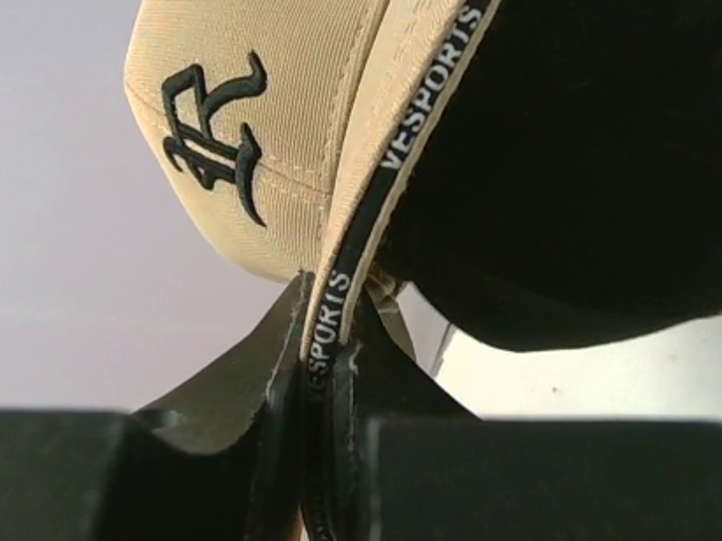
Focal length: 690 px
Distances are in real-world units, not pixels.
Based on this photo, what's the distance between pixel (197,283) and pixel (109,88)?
Somewhere around 21.1 centimeters.
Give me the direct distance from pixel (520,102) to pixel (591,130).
roughly 1.9 centimeters
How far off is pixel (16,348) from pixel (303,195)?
roughly 62.6 centimeters
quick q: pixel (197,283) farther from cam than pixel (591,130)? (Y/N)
Y
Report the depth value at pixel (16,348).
The camera is 69.4 centimeters from pixel (16,348).
